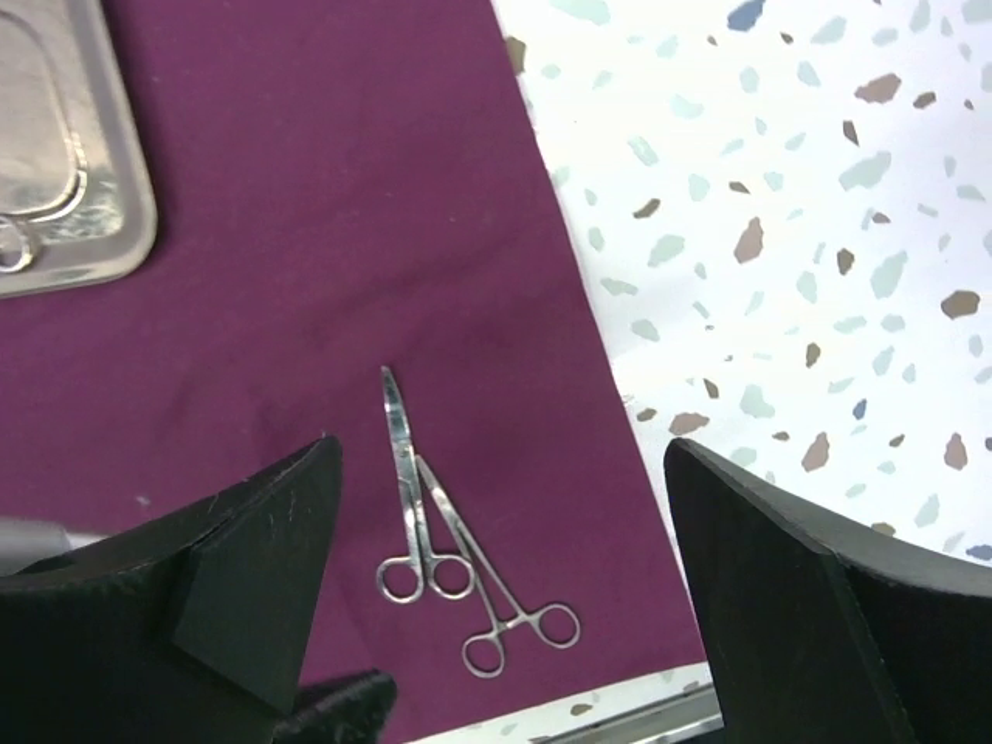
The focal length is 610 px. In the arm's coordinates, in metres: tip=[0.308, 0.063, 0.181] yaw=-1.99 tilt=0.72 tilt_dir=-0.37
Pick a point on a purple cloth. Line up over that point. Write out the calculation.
Purple cloth: at (360, 210)
Spot straight below the gripper: (520, 363)
Offset right in the image ≈ -0.079 m
Offset up in the image ≈ 0.076 m
Image right, in the arm's axes = (cos(yaw), sin(yaw)) = (cos(-1.99), sin(-1.99)) = (-0.407, -0.913)
Image up, in the arm's axes = (-sin(yaw), cos(yaw)) = (0.913, -0.407)
Move = offset right × image right + offset up × image up = -0.079 × (-0.407, -0.913) + 0.076 × (0.913, -0.407) = (0.102, 0.041) m
Goal = tip + move = (0.308, 0.063) + (0.102, 0.041) = (0.410, 0.104) m
Distance to move = √(0.102² + 0.041²) = 0.110 m
Already lined up (within 0.02 m)? 0.110 ≥ 0.02, so no
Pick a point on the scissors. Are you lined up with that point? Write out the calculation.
Scissors: at (422, 558)
Spot straight below the gripper: (520, 363)
Offset right in the image ≈ -0.053 m
Offset up in the image ≈ -0.111 m
Image right, in the arm's axes = (cos(yaw), sin(yaw)) = (cos(-1.99), sin(-1.99)) = (-0.407, -0.913)
Image up, in the arm's axes = (-sin(yaw), cos(yaw)) = (0.913, -0.407)
Move = offset right × image right + offset up × image up = -0.053 × (-0.407, -0.913) + (-0.111) × (0.913, -0.407) = (-0.080, 0.094) m
Goal = tip + move = (0.308, 0.063) + (-0.080, 0.094) = (0.228, 0.157) m
Distance to move = √((-0.080)² + 0.094²) = 0.123 m
Lined up (within 0.02 m)? 0.123 ≥ 0.02, so no
